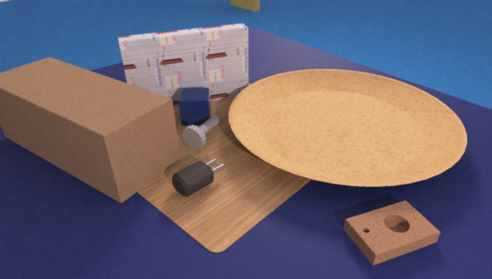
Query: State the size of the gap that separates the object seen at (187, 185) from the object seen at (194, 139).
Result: 3.6 centimetres.
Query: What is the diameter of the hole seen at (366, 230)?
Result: 0.5 centimetres.
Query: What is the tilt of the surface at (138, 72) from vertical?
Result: 0°.
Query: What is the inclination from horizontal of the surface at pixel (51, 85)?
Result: 0°.
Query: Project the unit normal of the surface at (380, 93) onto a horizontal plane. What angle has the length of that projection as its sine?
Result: 24°.
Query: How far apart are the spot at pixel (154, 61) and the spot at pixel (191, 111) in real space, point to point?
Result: 8.3 centimetres.
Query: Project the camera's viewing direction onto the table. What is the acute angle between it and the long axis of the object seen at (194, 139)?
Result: 29°.
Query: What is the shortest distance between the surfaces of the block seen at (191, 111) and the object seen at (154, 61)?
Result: 1.9 centimetres.
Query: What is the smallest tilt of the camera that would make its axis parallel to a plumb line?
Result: 57°.
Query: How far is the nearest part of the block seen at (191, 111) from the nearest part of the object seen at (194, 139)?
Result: 0.9 centimetres.
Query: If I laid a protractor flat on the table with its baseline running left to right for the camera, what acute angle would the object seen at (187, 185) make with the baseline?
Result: 43°.
